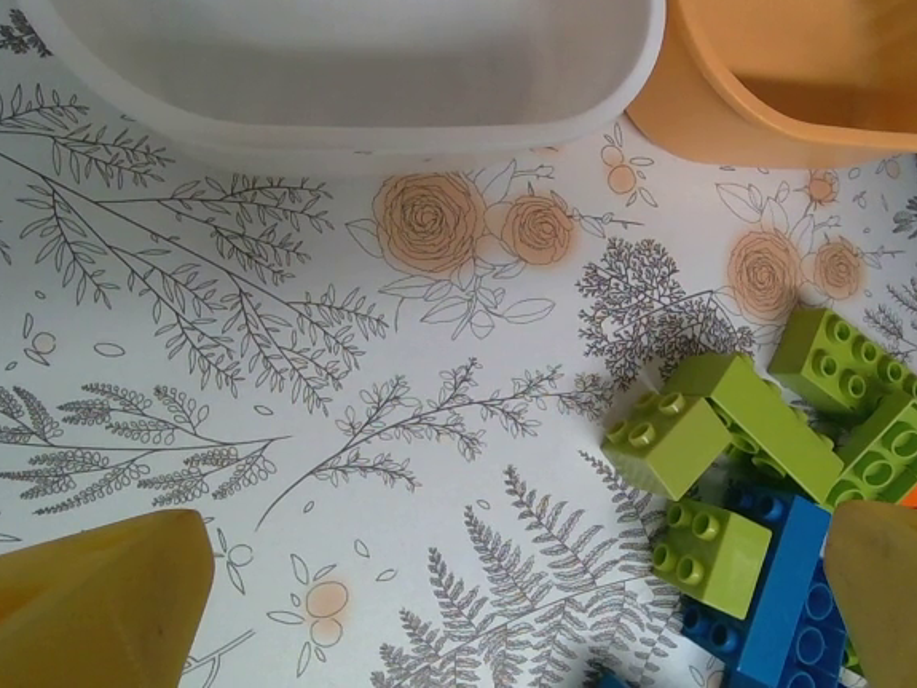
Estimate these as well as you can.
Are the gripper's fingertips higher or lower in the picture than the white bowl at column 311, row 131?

The gripper's fingertips are lower in the picture.

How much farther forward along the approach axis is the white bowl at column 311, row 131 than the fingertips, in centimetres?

It's 7.8 cm.

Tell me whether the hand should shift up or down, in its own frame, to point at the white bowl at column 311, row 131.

It's up.

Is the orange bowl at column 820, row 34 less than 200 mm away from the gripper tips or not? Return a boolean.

False

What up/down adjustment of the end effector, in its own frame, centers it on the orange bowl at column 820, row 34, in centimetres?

It's 6.0 cm up.

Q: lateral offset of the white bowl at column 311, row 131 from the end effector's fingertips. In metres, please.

0.047 m left.

